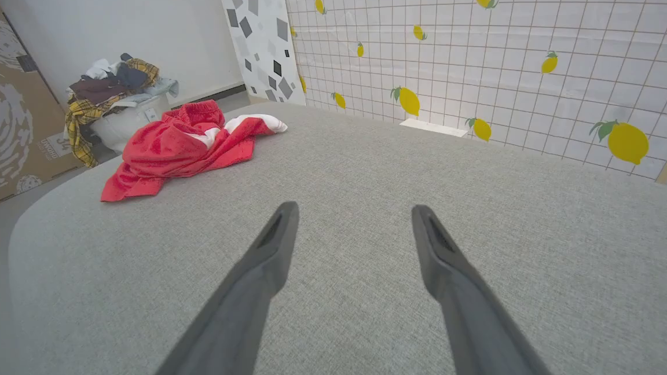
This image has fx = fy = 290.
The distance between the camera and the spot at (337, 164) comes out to 0.344 metres.
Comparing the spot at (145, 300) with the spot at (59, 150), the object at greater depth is the spot at (59, 150).
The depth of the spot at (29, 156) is 1.200 metres.
